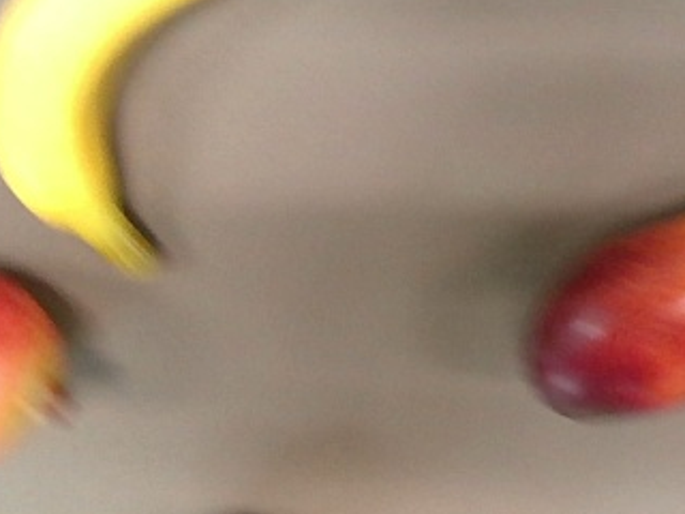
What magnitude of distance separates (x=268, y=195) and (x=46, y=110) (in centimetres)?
8.6

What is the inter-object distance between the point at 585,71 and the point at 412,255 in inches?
4.00

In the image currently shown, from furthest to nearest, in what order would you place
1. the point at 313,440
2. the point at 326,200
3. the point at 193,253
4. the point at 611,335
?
the point at 313,440 > the point at 193,253 > the point at 326,200 > the point at 611,335

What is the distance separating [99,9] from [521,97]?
149 millimetres

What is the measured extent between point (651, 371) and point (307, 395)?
165mm

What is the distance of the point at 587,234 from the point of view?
1.046 ft

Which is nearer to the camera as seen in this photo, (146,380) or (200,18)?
(200,18)

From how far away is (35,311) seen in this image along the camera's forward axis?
0.377 meters

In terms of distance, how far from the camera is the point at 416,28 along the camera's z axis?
0.300 m

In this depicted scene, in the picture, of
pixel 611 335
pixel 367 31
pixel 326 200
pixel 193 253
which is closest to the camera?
pixel 611 335

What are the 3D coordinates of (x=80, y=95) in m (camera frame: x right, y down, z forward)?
(-0.093, -0.058, 0.315)

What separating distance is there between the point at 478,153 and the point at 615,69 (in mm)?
59

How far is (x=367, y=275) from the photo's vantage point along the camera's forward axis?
0.350m

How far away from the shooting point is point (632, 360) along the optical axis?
278 millimetres

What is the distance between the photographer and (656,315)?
10.73 inches

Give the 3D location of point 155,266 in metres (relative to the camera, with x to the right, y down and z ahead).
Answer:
(-0.079, 0.004, 0.371)

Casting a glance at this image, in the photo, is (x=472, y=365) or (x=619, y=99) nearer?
(x=619, y=99)

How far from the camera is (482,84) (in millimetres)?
302

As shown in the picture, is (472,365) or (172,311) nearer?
(472,365)

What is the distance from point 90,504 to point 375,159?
252 mm

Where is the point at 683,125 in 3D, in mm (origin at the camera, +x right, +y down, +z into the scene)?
(125, -49, 291)

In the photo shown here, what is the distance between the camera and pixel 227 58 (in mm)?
322

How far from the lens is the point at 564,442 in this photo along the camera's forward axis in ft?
1.200
